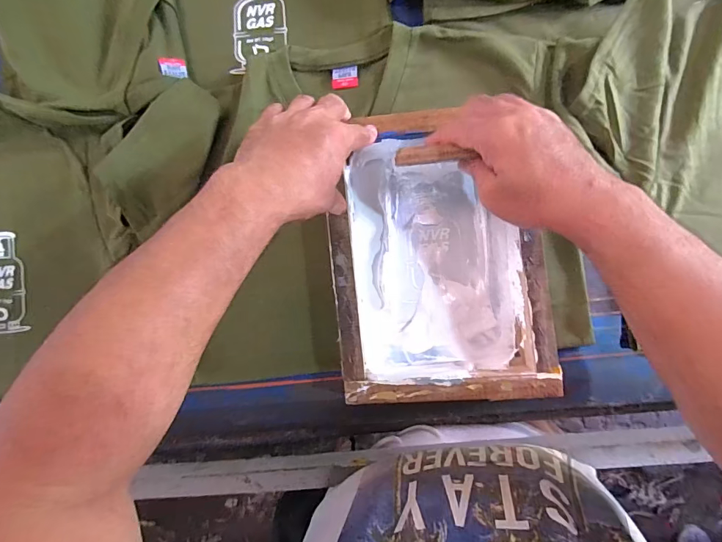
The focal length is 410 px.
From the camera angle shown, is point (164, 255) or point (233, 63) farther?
point (233, 63)

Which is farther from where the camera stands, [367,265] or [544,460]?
[367,265]

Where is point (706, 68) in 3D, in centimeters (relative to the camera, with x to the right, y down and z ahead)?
(37.2, -21.7, 44.2)

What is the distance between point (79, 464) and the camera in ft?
0.75

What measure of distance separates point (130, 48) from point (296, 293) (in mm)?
347

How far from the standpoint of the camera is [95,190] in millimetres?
513

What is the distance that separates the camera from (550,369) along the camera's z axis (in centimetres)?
41.6

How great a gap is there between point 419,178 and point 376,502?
33.3cm

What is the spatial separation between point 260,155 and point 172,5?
0.33 m

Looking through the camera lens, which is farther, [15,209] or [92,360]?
[15,209]

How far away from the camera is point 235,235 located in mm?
286

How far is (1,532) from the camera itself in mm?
210

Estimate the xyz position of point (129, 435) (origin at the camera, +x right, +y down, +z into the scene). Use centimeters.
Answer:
(-13.7, 9.7, 24.2)

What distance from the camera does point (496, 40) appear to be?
1.512 feet

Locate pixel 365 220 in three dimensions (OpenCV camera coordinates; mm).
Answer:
(5, -59, 481)

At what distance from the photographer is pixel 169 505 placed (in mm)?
1419

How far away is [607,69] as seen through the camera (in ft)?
1.43

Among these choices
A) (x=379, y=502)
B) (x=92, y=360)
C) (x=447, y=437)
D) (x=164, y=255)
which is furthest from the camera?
(x=447, y=437)

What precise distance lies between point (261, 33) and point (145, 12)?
0.14 metres

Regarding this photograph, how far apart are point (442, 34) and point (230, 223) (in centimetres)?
34.8

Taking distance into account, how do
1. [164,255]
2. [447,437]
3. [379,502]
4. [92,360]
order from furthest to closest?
[447,437] > [379,502] > [164,255] > [92,360]

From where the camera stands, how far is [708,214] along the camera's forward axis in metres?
0.45

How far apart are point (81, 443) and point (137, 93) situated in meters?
0.41
